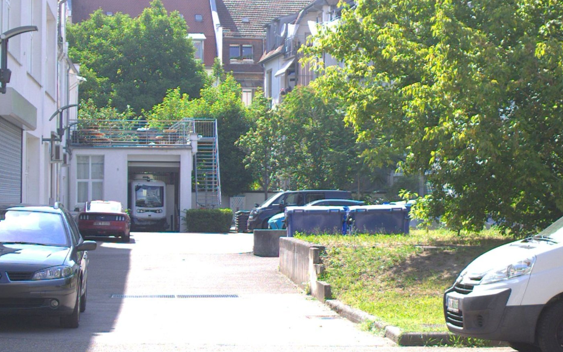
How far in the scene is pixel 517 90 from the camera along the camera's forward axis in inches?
852

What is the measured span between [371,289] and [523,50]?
216 inches

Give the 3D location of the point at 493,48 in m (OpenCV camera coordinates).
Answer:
(3.25, -1.94, 21.32)

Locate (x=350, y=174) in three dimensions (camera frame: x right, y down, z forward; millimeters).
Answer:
(3518, -67, 70981)

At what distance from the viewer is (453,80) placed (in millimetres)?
20531

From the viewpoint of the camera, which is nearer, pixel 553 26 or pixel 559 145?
pixel 559 145

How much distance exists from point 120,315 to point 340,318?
2.97 m

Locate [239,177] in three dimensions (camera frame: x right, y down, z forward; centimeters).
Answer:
(-231, 9, 7536)

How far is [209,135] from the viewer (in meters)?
64.5

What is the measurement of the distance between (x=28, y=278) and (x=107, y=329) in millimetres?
1122

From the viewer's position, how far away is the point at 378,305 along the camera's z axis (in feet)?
60.9

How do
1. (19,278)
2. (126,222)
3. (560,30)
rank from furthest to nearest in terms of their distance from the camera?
(126,222)
(560,30)
(19,278)

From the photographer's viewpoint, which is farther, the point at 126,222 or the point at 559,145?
the point at 126,222

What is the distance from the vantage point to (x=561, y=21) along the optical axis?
2298 cm

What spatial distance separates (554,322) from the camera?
1264 centimetres

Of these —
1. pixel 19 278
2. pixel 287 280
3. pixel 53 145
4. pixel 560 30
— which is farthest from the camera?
pixel 53 145

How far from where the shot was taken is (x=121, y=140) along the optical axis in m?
75.3

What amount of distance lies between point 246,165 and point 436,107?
181 ft

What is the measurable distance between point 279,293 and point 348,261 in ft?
4.47

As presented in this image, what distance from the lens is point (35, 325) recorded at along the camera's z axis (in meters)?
16.2

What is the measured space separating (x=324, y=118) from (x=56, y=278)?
60.0 m

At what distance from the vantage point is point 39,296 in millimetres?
15278

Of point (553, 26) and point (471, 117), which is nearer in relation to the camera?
point (471, 117)
